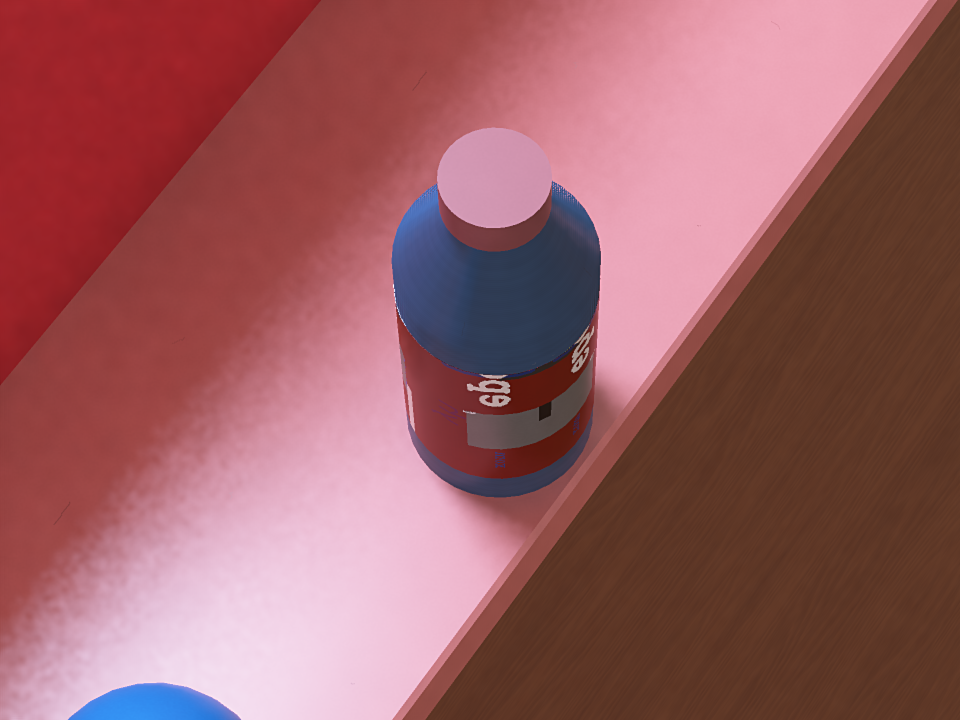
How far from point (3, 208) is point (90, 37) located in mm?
56

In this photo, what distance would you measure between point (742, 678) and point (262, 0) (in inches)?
34.25

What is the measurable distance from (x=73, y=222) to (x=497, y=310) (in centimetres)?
16.8

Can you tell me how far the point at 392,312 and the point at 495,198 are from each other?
0.515ft

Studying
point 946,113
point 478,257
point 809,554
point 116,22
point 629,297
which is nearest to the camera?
point 478,257

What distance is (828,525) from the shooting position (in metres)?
1.68

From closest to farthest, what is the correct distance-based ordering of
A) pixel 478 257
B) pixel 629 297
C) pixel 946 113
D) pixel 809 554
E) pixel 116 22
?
pixel 478 257 < pixel 116 22 < pixel 629 297 < pixel 809 554 < pixel 946 113

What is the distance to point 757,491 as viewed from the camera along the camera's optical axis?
5.559 feet

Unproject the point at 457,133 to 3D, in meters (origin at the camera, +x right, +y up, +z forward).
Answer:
(-0.007, 0.074, 0.880)

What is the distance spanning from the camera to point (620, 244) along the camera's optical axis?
0.86 metres

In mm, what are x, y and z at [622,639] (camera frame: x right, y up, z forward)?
(87, -171, 1654)

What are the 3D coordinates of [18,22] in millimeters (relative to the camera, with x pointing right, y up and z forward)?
(-125, 91, 729)

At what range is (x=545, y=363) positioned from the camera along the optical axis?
746mm

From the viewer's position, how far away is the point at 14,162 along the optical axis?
771mm

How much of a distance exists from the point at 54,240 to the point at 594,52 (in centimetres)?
19.3

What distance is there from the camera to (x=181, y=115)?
854 mm

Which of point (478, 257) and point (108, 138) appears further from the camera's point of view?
point (108, 138)

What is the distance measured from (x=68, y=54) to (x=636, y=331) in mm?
201

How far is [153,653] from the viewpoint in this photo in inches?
31.68

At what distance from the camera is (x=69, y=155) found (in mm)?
799

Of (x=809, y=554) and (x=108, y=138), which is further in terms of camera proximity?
(x=809, y=554)

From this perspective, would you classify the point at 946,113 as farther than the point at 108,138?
Yes

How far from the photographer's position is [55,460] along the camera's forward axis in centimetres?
83.2
